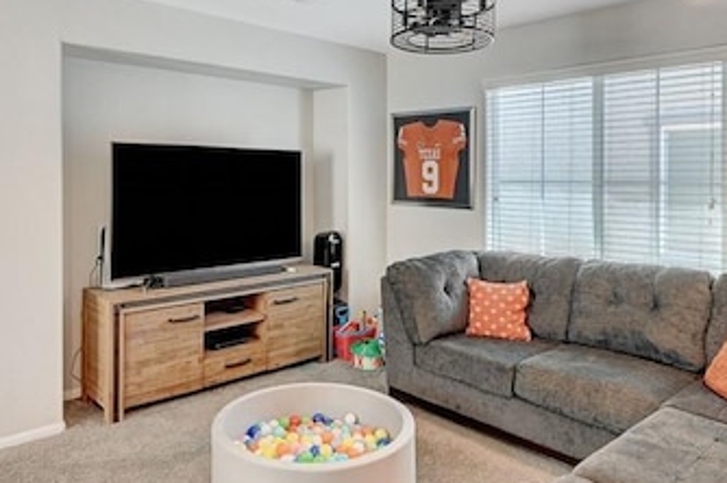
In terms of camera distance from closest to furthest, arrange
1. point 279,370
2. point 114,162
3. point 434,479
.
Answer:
1. point 434,479
2. point 114,162
3. point 279,370

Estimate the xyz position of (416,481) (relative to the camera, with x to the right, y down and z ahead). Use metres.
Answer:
(0.23, 1.05, 2.80)

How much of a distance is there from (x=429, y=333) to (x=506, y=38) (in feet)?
7.12

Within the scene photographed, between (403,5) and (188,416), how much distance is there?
8.27ft

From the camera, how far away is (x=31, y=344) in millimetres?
3094

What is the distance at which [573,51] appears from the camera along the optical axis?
383 centimetres

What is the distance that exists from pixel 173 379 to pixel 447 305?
169cm

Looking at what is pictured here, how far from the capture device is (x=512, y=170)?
4254 mm

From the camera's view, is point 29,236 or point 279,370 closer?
point 29,236

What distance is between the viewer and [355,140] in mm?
4690

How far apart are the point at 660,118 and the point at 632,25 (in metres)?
0.59

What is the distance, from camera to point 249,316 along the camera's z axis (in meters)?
3.99

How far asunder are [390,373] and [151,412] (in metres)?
1.42

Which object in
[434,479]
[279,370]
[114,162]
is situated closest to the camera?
[434,479]

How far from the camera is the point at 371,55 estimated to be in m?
4.74

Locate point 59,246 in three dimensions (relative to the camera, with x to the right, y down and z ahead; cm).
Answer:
(-165, 2, 316)

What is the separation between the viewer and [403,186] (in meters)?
4.85

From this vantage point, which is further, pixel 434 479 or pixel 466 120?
pixel 466 120

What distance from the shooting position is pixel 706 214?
3.45 meters

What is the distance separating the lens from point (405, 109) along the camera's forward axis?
15.7ft

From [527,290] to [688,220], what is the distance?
3.24ft

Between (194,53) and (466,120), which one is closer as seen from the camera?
(194,53)

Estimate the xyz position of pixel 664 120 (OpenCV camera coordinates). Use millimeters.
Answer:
(1757, -725, 3529)
